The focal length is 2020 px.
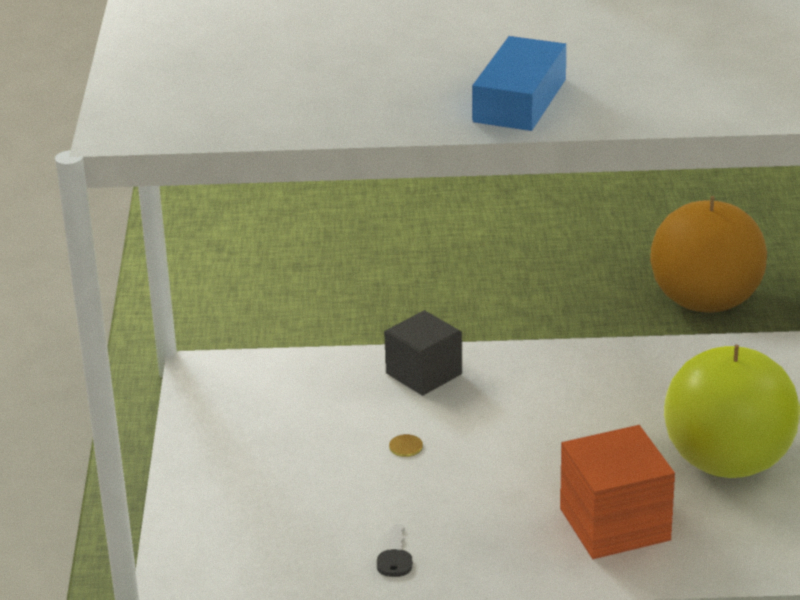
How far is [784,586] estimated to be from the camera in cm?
107.3

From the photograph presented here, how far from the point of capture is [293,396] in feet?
4.039

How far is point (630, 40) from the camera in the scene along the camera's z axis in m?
1.003

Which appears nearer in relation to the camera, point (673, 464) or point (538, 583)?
point (538, 583)

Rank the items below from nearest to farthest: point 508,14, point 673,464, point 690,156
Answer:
point 690,156
point 508,14
point 673,464

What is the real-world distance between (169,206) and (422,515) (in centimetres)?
42.1

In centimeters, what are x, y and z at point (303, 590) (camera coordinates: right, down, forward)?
(-5.2, 15.6, 108.1)

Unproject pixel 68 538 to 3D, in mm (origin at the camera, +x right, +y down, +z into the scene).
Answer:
(-372, 268, 2267)

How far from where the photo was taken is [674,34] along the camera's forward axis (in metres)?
1.008

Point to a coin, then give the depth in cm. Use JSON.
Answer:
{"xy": [405, 445], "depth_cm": 118.3}

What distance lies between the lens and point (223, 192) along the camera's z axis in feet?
4.847

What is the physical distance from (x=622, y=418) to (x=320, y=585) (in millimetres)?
228

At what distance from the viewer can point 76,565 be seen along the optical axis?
112.8 centimetres

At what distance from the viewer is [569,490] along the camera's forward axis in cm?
111.0

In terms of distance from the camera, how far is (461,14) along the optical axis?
1.034m

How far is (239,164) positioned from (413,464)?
307mm

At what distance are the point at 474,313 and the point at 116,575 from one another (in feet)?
1.226

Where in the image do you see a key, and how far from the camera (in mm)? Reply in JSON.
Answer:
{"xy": [395, 555], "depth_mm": 1098}

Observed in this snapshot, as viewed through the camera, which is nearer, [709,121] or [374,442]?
[709,121]
